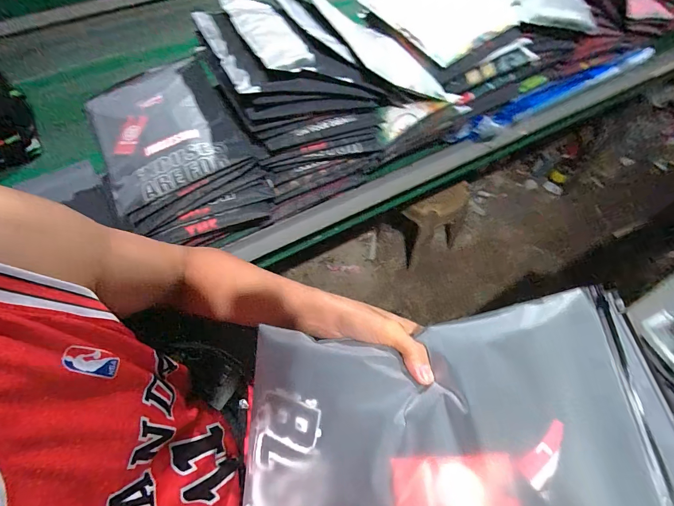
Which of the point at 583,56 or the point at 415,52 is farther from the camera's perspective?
the point at 583,56

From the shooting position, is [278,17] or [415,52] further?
[415,52]

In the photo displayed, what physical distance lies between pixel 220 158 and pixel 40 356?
1.534ft

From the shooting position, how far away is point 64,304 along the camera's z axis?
0.24 m

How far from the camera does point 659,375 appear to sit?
544mm

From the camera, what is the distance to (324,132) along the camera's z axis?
66.6 centimetres

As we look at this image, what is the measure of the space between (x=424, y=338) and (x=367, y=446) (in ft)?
0.36

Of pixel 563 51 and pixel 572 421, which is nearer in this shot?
pixel 572 421

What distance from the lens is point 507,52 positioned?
82.8 centimetres

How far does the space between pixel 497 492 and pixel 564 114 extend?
114.9 centimetres

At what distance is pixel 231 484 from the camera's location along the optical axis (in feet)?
1.32

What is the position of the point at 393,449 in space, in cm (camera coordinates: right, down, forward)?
(4.7, 16.4, 28.5)

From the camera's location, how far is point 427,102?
2.485 ft

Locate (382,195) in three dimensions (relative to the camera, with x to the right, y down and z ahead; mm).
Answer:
(114, -145, 856)

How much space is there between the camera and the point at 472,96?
0.85m

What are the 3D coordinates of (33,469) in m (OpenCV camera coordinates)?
(-0.171, 0.122, 0.193)

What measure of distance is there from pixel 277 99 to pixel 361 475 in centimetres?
55.0

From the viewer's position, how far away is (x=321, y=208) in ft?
2.60

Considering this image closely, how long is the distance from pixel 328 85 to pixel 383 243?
1.21 meters

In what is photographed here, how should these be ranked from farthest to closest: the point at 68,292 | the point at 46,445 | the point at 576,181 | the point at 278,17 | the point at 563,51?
the point at 576,181 → the point at 563,51 → the point at 278,17 → the point at 68,292 → the point at 46,445

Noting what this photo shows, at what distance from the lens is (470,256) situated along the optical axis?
1.71 metres

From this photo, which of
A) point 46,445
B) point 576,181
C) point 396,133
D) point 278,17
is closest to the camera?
point 46,445

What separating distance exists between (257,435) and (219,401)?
0.553 ft
